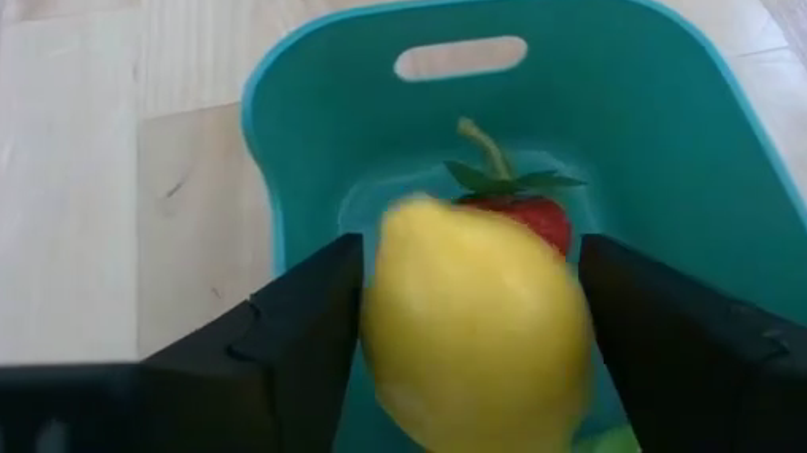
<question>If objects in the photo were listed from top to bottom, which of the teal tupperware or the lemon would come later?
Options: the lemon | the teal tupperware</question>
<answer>the lemon</answer>
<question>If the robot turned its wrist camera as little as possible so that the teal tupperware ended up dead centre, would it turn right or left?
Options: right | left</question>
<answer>right</answer>
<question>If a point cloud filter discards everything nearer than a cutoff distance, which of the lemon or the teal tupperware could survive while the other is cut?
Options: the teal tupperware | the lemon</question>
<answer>the teal tupperware</answer>
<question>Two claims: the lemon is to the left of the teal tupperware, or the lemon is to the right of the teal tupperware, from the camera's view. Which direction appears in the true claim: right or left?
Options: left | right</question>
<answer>left</answer>
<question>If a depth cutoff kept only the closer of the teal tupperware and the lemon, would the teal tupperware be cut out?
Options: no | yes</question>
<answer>yes</answer>
